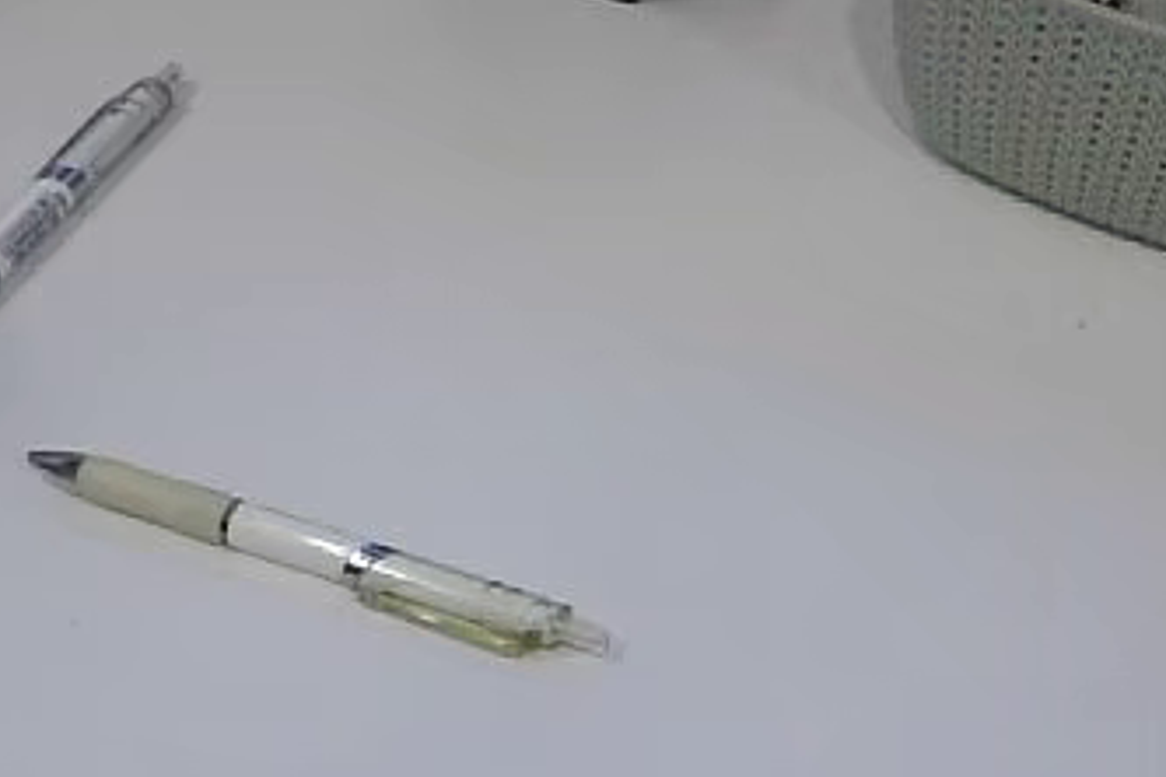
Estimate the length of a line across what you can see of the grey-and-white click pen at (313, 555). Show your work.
True span ≈ 15.0 cm
Endpoints: (30, 461), (608, 654)
Span in the image = √((608 - 30)² + (654 - 461)²) = 609 px
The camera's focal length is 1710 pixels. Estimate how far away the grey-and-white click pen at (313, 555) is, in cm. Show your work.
Depth = focal length · true span / span in the image = 1710 · 15.0 / 609 = 42.1 cm
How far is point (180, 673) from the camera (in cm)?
39.2
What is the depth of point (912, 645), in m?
0.412
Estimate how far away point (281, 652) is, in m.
0.397
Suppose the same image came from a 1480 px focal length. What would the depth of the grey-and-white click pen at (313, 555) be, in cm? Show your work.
Depth = focal length · true span / span in the image = 1480 · 15.0 / 609 = 36.5 cm
